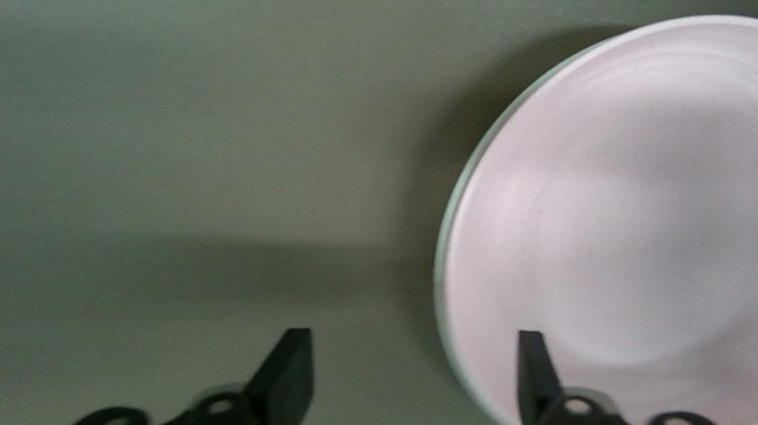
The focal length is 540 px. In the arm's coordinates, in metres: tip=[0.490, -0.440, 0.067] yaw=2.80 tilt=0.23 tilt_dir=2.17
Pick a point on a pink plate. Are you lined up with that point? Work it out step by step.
Pink plate: pixel (667, 210)
Where the gripper would land: (390, 282)
Offset right in the picture ≈ 0.124 m
Offset up in the picture ≈ 0.026 m
Picture right, in the arm's axes = (cos(yaw), sin(yaw)) = (cos(2.80), sin(2.80)) = (-0.942, 0.335)
Picture up, in the arm's axes = (-sin(yaw), cos(yaw)) = (-0.335, -0.942)
Move = offset right * picture right + offset up * picture up = 0.124 * (-0.942, 0.335) + 0.026 * (-0.335, -0.942) = (-0.126, 0.017) m
Goal = tip + move = (0.490, -0.440) + (-0.126, 0.017) = (0.364, -0.423) m
Length of the move = sqrt((-0.126)^2 + 0.017^2) = 0.127 m
Lined up (within 0.02 m)? 0.127 >= 0.02, so no
